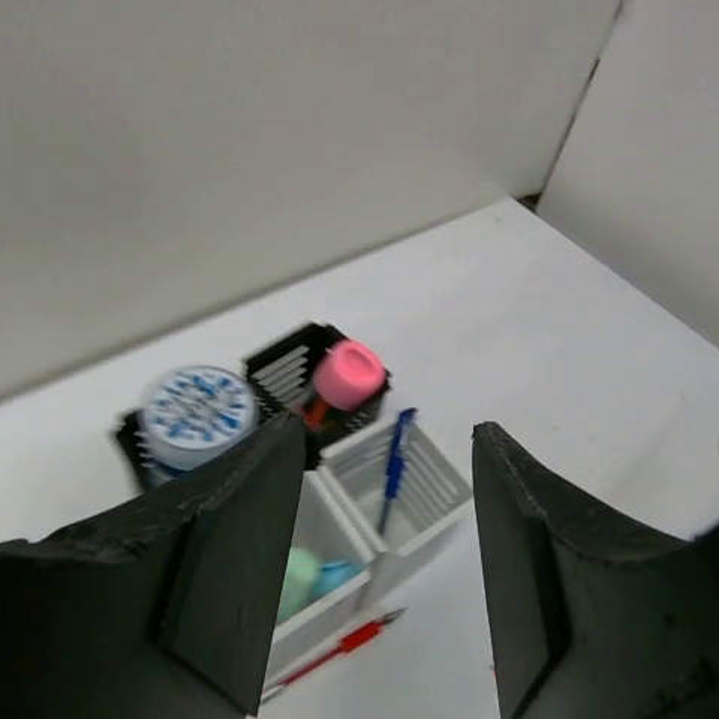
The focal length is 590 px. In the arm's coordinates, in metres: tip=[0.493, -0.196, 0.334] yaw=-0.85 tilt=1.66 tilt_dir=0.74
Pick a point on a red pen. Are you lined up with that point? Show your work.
Red pen: pixel (370, 629)
Where the gripper would land if it went straight down: below the image
Offset right in the image ≈ 0.040 m
Offset up in the image ≈ 0.064 m
Image right, in the arm's axes = (cos(yaw), sin(yaw)) = (cos(-0.85), sin(-0.85)) = (0.660, -0.751)
Image up, in the arm's axes = (-sin(yaw), cos(yaw)) = (0.751, 0.660)
Move = offset right * image right + offset up * image up = 0.040 * (0.660, -0.751) + 0.064 * (0.751, 0.660) = (0.074, 0.012) m
Goal = tip + move = (0.493, -0.196) + (0.074, 0.012) = (0.567, -0.184) m
Length of the move = sqrt(0.074^2 + 0.012^2) = 0.075 m
Lined up (within 0.02 m)? 0.075 >= 0.02, so no
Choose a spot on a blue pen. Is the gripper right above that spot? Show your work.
Blue pen: pixel (397, 463)
Where the gripper would land if it went straight down: below the image
Offset right in the image ≈ 0.042 m
Offset up in the image ≈ 0.149 m
Image right, in the arm's axes = (cos(yaw), sin(yaw)) = (cos(-0.85), sin(-0.85)) = (0.660, -0.751)
Image up, in the arm's axes = (-sin(yaw), cos(yaw)) = (0.751, 0.660)
Move = offset right * image right + offset up * image up = 0.042 * (0.660, -0.751) + 0.149 * (0.751, 0.660) = (0.140, 0.067) m
Goal = tip + move = (0.493, -0.196) + (0.140, 0.067) = (0.633, -0.129) m
Length of the move = sqrt(0.140^2 + 0.067^2) = 0.155 m
Lined up (within 0.02 m)? 0.155 >= 0.02, so no
